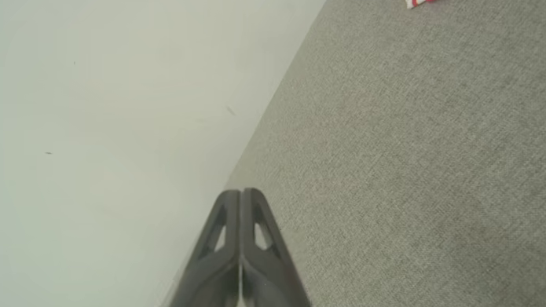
Find the depth of point 52,44.
(A) 0.52 m
(B) 0.25 m

(A)

How far away from the viewer does point 253,34 sit?
(A) 0.37 m
(B) 0.58 m

(B)

Say the depth of point 510,77.
(A) 0.09 m
(B) 0.18 m
(C) 0.02 m
(D) 0.04 m

(B)

what depth is point 425,234 at
(A) 0.40 m
(B) 0.19 m

(B)

Depth reading at point 42,55?
(A) 0.52 m
(B) 0.94 m
(C) 1.70 m
(D) 3.07 m

(A)

What's the distance from my viewpoint to point 523,282?
(A) 0.14 m
(B) 0.05 m
(C) 0.09 m
(D) 0.03 m

(A)

